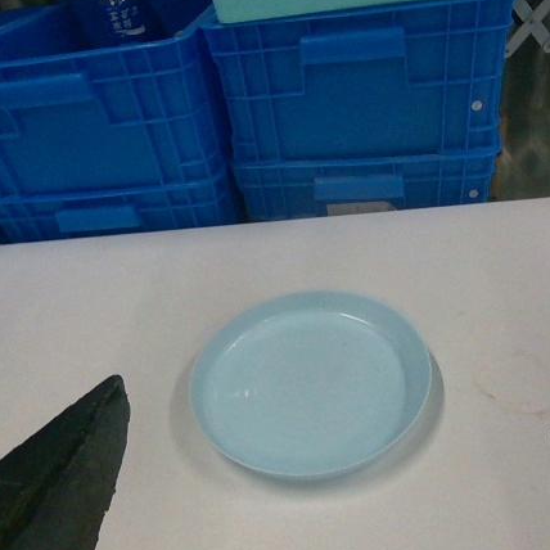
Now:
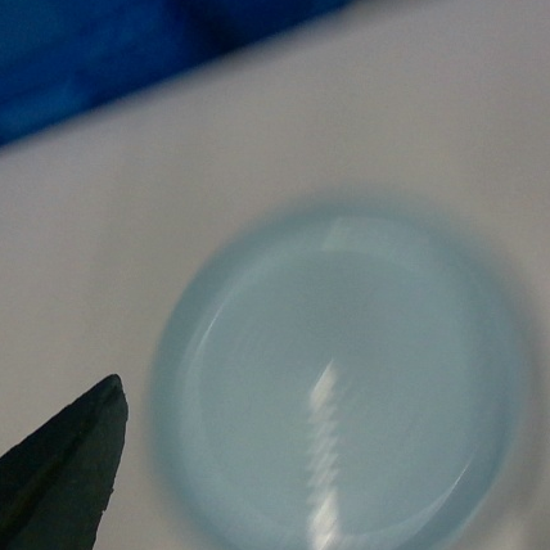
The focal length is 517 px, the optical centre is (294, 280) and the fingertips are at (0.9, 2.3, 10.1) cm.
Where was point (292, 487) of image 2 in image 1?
[283, 439]
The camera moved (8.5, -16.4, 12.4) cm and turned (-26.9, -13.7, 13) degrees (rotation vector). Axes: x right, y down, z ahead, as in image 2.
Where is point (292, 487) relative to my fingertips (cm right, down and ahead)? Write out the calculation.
Match in image 1: (283, 439)
Lens distortion: small
With the camera's turn undone = (283, 439) rotated by (26.9, 13.7, -13) degrees = (417, 176)
Disparity in y = 176 - 487 = -311 px
Pixels from centre = 176 - 280 = -104 px
Depth = (focal length × move down - pixels from centre × move ahead) / disparity = (517 × (-16.4) - (-104) × 12.4) / (-311) = (-8478.8 - (-1289.6)) / (-311) = -7189.2 / (-311) = 23.1 cm
Right of the camera = (x - centre x) × depth / focal length = (292 - 294) × 23.1 / 517 = -0.1 cm
Down from the camera = (y - centre y) × depth / focal length = (487 - 280) × 23.1 / 517 = 9.2 cm
From the fingertips = (right, down, depth) - fingertips = (-0.1, 9.2, 23.1) - (0.9, 2.3, 10.1) = (-1.0, 6.9, 13.0) cm
Would closing now pinch that exact spot? no
